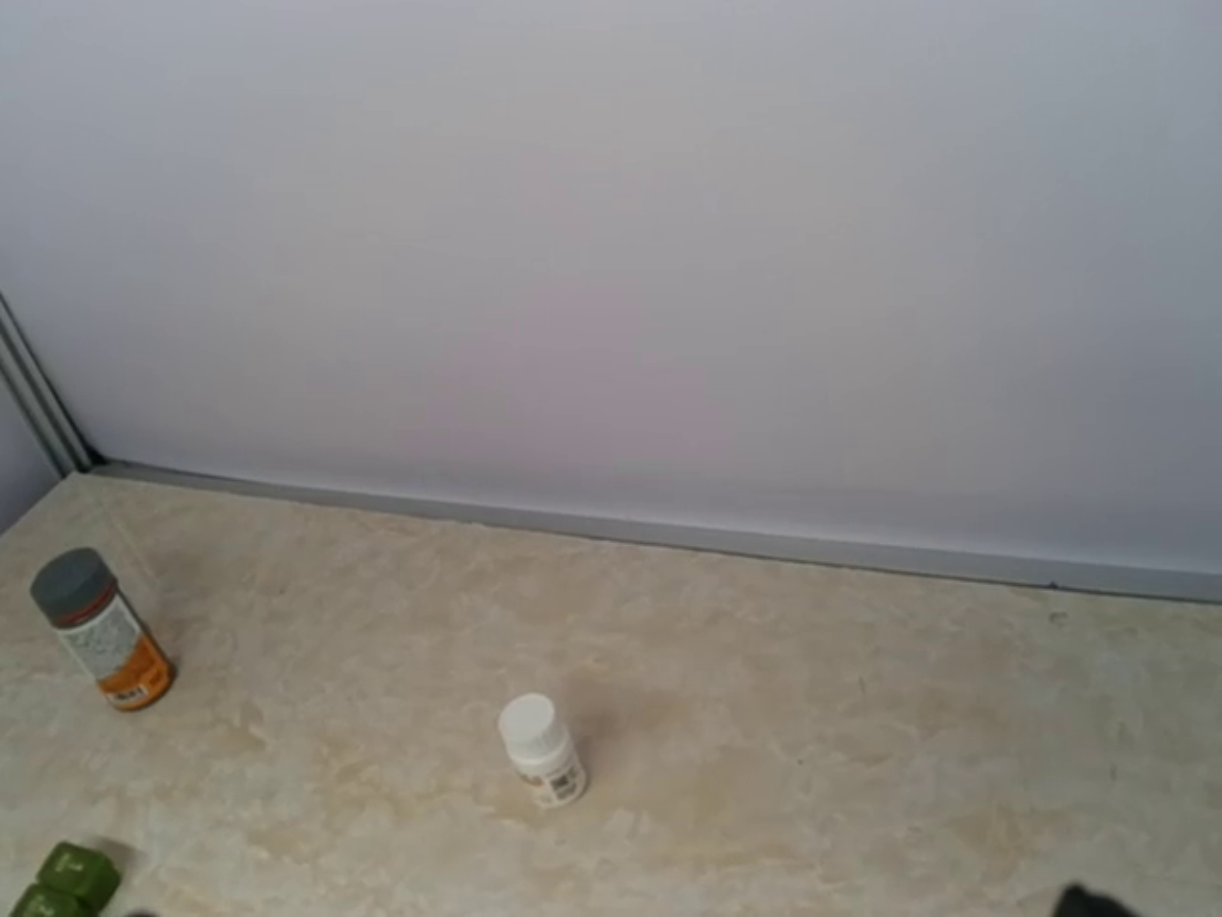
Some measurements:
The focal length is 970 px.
Operator: camera frame is x right, y up, z backward. where is the small white bottle, in centimetres?
Robot: (-3.1, -13.4, -46.2)
